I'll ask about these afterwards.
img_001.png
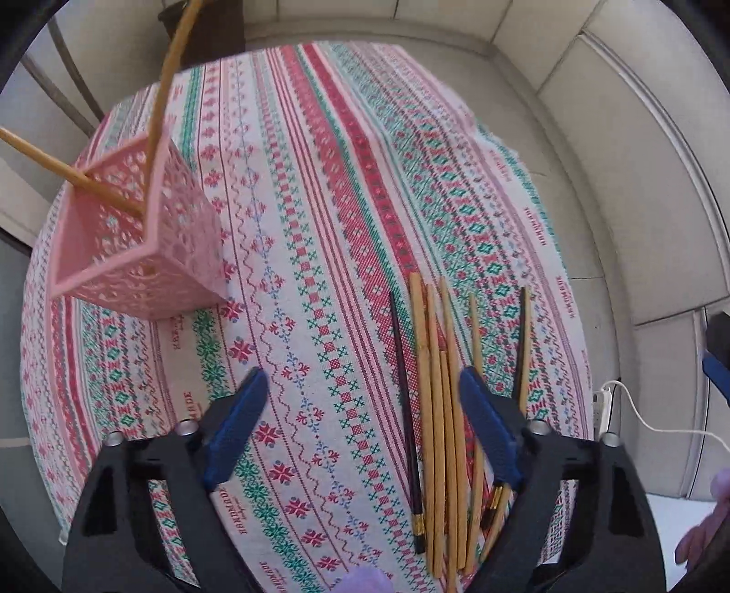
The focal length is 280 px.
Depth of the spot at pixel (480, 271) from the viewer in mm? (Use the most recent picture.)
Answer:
197
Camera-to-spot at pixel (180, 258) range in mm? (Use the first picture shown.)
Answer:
103
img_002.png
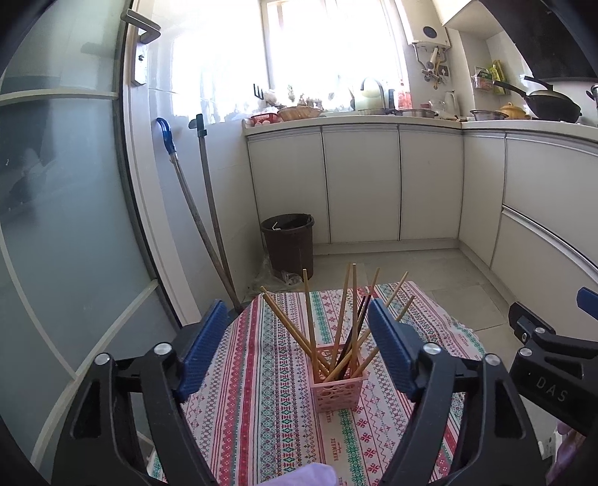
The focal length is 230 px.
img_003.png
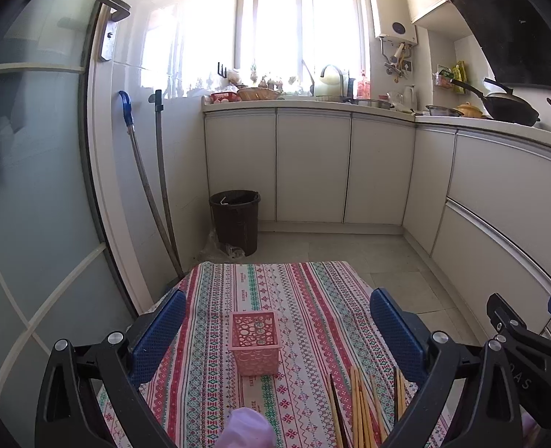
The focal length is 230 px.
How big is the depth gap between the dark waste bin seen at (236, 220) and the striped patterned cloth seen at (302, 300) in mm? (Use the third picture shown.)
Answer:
540
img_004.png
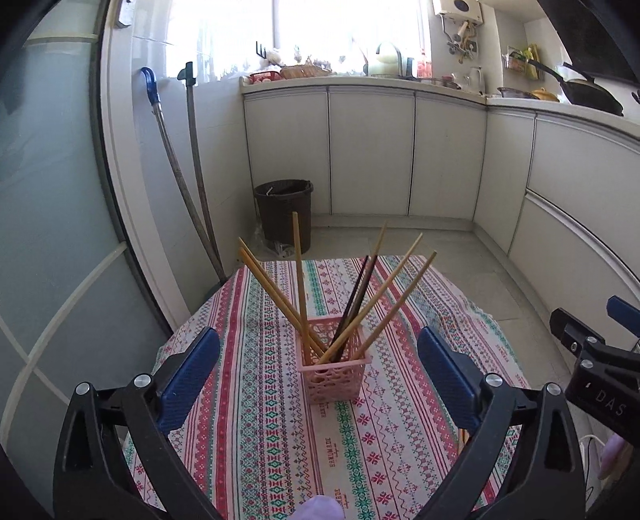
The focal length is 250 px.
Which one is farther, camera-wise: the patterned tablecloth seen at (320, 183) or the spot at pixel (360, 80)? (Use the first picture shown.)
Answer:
spot at pixel (360, 80)
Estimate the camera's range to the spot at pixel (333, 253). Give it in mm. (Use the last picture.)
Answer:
1082
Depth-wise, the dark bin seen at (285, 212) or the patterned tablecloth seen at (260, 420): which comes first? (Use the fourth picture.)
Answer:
patterned tablecloth
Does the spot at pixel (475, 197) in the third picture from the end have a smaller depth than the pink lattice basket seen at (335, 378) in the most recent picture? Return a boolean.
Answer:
false
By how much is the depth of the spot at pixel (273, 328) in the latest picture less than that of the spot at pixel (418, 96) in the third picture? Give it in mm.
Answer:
851
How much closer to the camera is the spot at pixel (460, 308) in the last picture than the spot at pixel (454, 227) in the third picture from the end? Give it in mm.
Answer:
721
